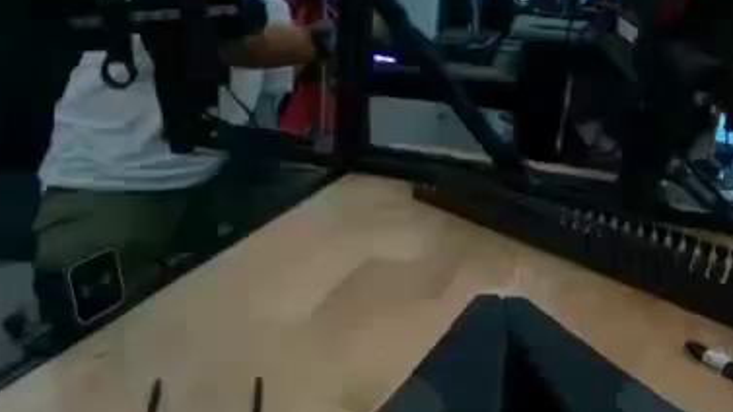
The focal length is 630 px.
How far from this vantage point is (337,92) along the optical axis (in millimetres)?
815

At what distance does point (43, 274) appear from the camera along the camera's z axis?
43.8 centimetres

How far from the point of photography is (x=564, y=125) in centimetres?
113.5

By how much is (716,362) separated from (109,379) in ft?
1.338

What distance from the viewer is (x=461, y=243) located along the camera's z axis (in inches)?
24.78

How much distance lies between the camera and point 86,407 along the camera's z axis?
1.262ft

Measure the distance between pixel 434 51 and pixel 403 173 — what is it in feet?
0.505

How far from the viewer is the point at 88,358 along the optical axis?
1.414ft

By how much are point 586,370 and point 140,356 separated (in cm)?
40.8

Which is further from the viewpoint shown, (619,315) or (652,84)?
(652,84)

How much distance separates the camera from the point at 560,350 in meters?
0.081

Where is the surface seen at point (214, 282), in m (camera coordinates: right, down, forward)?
(-0.122, 0.063, 0.537)

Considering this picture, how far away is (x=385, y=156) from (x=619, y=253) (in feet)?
1.186

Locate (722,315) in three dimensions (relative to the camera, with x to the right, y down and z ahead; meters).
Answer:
(0.291, 0.090, 0.487)

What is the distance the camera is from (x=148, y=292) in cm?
51.3

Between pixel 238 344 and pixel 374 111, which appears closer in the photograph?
pixel 238 344

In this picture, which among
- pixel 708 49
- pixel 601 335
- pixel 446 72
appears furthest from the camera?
pixel 446 72

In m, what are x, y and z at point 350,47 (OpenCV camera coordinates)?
(-0.016, -0.193, 0.787)

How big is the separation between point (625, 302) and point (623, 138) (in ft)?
0.807

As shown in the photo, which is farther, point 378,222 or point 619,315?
point 378,222

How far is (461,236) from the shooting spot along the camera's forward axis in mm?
646

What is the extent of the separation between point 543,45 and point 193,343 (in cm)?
88.5

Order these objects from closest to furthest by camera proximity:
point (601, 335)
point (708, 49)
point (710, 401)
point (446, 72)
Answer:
point (710, 401)
point (601, 335)
point (708, 49)
point (446, 72)
